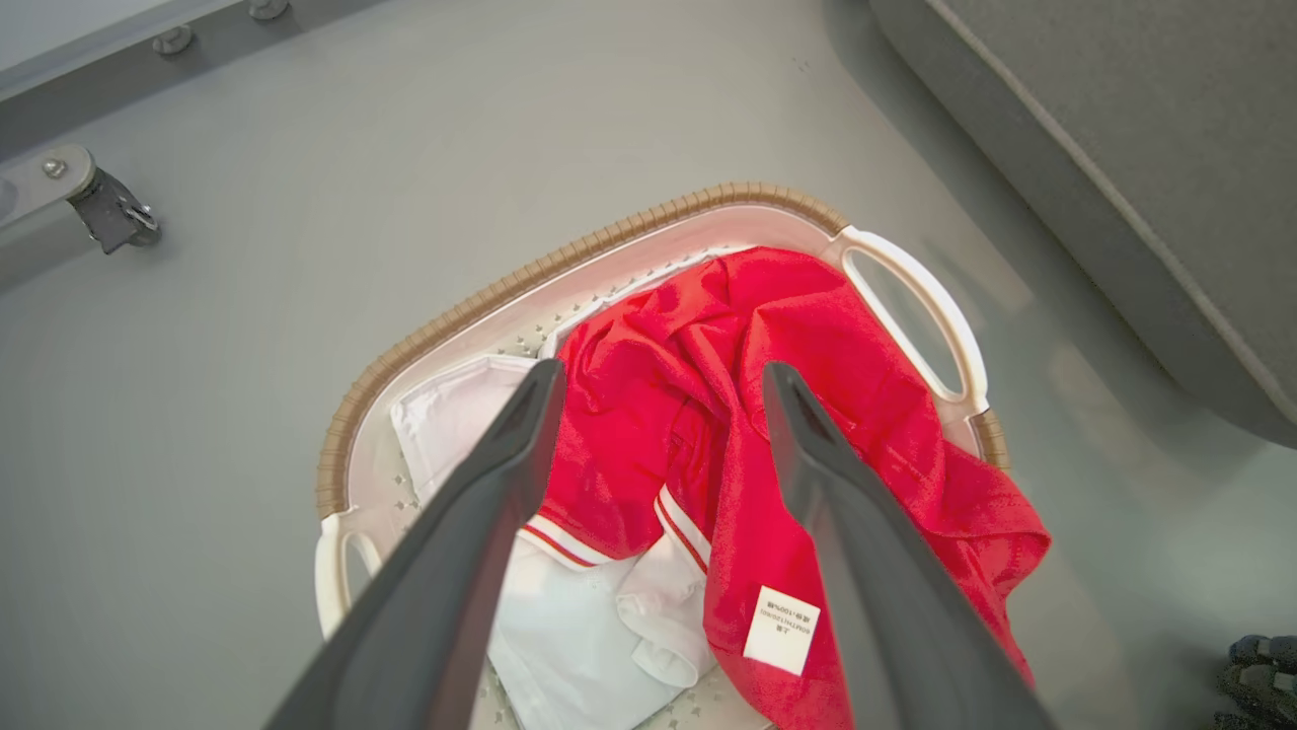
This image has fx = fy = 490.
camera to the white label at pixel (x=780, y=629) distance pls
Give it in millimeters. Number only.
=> 220
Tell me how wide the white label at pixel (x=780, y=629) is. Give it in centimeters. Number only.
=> 2.6
